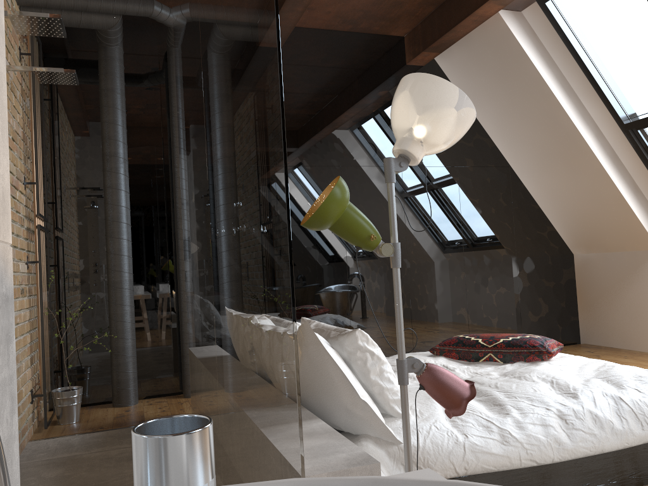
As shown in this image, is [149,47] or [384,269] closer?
[149,47]

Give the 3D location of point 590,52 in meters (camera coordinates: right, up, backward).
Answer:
(2.28, 1.63, -4.81)

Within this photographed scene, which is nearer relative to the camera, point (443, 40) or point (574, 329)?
point (443, 40)

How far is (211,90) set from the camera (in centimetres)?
254

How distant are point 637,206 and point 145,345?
4.67 m

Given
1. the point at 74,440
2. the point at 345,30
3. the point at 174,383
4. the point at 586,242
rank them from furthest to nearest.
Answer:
the point at 586,242
the point at 345,30
the point at 174,383
the point at 74,440

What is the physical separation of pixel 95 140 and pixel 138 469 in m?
4.76

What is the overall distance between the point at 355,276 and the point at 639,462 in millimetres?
3314

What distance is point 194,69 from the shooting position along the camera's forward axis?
3072mm

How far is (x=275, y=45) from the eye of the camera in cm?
146

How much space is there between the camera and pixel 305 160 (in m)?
5.39

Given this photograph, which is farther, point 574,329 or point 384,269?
point 574,329

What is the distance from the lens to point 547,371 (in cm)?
289

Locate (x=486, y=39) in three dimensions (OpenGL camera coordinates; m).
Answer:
(1.51, 1.89, -5.21)

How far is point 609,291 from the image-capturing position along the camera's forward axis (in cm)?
592

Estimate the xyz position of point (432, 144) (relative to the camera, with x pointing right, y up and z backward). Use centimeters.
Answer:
(32, 29, -167)

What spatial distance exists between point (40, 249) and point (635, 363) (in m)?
4.99

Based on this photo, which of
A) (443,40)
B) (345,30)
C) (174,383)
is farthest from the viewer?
(345,30)

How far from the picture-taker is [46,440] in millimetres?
3674

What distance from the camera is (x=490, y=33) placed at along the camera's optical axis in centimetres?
514

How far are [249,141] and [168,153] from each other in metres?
3.39

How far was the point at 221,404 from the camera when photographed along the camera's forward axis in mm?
2644

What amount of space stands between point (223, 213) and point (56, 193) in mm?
2935
